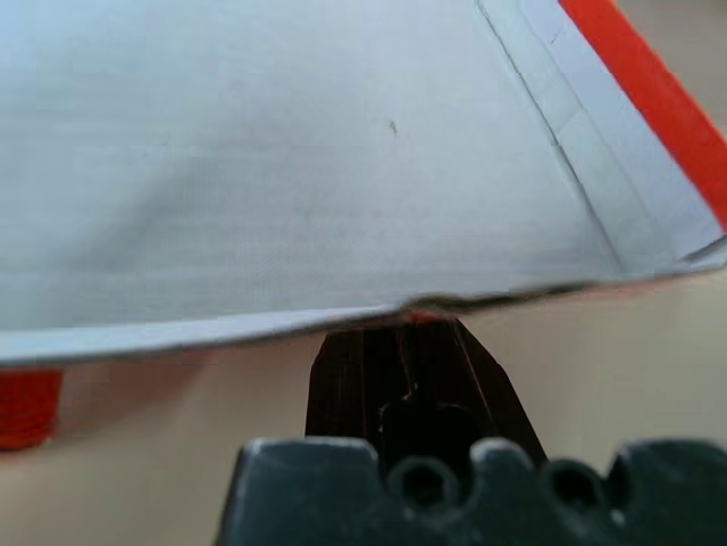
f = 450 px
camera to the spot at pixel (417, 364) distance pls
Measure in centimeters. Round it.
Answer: Depth: 7 centimeters.
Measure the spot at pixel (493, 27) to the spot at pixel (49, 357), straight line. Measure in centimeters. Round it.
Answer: Approximately 17 centimeters.
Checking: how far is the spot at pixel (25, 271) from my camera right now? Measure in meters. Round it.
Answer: That's 0.10 meters.
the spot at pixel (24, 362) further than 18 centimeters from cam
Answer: No.
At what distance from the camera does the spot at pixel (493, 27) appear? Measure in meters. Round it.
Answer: Estimated at 0.16 meters.
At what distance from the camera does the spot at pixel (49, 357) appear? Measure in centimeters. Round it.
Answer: Looks like 9 centimeters.
